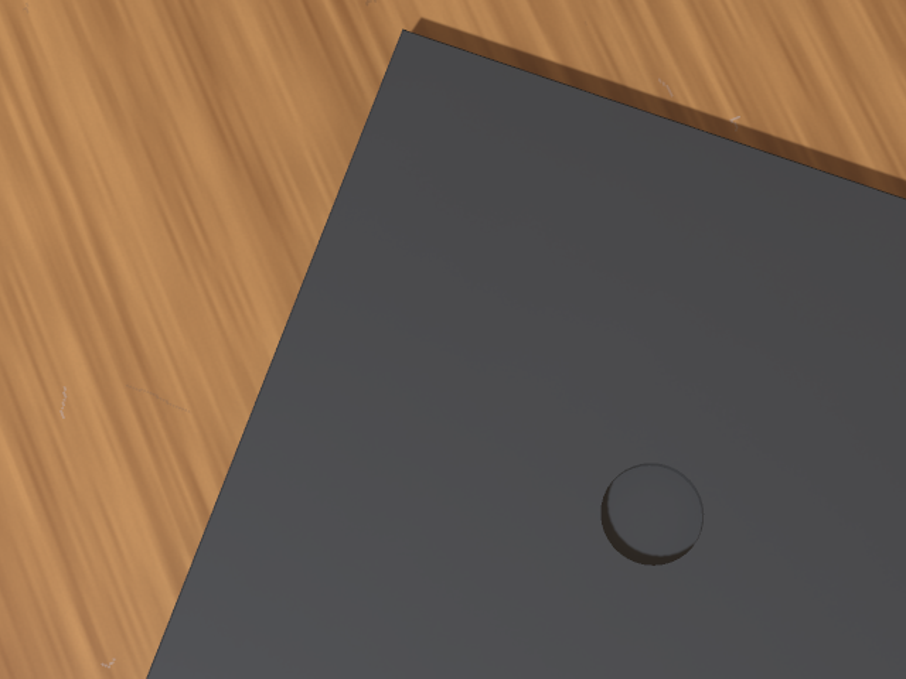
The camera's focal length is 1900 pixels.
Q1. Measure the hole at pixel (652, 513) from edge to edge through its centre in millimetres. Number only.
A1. 23

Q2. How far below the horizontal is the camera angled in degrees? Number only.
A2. 77

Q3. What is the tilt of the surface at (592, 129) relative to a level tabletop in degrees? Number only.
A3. 0

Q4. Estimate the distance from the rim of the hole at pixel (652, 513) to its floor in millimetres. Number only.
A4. 4

